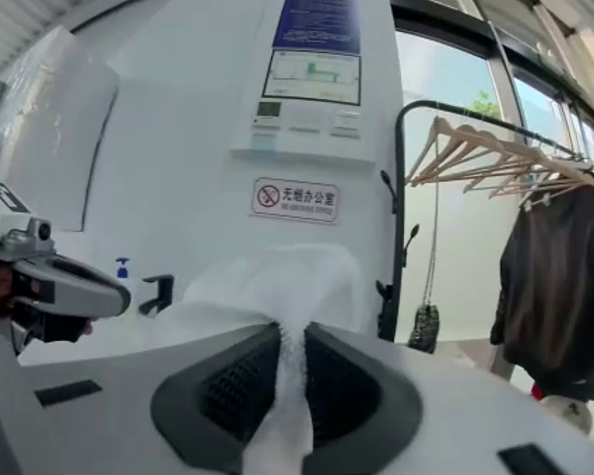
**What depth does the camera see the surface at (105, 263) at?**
609 millimeters

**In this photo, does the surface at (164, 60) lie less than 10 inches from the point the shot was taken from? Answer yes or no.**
no

